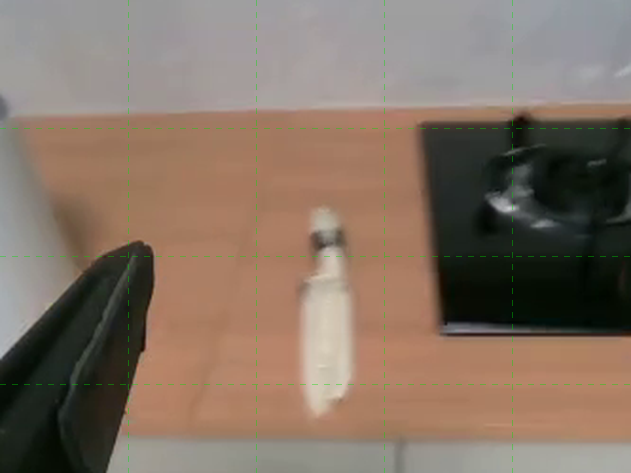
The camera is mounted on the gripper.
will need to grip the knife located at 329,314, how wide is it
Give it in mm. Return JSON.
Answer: {"answer_mm": 46}
